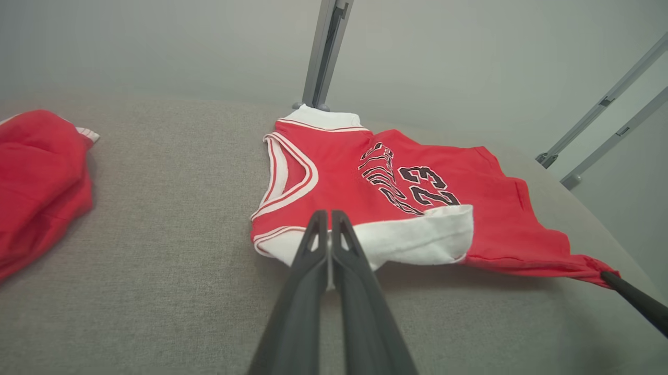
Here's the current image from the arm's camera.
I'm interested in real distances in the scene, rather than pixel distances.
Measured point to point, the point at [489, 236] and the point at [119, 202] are 42.6 centimetres apart.
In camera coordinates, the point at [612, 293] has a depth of 36.9 centimetres.
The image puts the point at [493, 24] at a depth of 66.8 centimetres.
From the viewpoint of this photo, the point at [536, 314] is 30.5 centimetres away.
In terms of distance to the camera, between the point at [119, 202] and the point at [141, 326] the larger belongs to the point at [119, 202].
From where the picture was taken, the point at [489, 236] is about 33.0 centimetres away.
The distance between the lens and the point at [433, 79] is 76.8 centimetres.
